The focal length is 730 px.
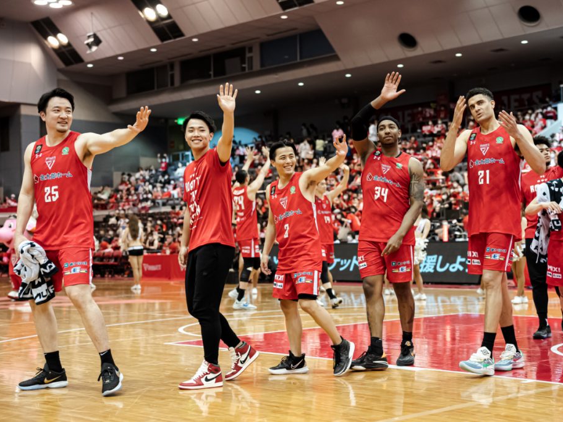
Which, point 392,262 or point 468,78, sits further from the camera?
point 468,78

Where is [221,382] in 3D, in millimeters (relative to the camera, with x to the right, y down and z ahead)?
(-490, 1406, 6008)

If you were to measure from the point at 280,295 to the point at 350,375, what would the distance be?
93 centimetres

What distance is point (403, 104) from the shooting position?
3438cm

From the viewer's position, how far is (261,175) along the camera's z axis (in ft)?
32.3

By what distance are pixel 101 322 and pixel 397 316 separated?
610 cm

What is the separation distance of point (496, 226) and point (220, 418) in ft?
9.91

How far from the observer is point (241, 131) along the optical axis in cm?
4029

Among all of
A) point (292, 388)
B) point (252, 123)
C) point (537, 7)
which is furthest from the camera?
point (252, 123)

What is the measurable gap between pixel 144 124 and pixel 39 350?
146 inches

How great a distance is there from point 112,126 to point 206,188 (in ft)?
113

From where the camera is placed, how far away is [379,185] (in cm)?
685

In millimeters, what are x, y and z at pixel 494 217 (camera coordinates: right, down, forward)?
(1863, 60, 6394)

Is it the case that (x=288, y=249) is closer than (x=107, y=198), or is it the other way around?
(x=288, y=249)

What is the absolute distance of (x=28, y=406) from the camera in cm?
535

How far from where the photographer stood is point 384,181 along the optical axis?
269 inches

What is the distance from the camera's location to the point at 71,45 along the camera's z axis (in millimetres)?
34690

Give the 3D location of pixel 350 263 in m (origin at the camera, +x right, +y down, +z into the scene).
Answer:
(1.84, 1.40, 19.44)

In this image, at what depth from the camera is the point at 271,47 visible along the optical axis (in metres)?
31.7

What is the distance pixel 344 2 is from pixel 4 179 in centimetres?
2102

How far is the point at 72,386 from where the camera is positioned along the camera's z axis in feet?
20.2

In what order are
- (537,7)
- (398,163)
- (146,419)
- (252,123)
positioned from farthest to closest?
(252,123), (537,7), (398,163), (146,419)
